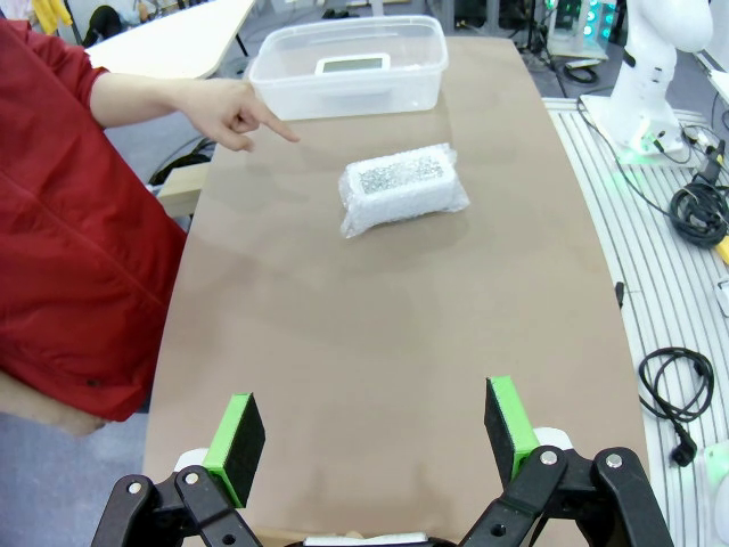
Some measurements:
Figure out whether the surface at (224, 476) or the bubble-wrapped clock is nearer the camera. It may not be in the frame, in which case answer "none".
The surface at (224, 476).
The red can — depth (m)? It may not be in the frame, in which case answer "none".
none
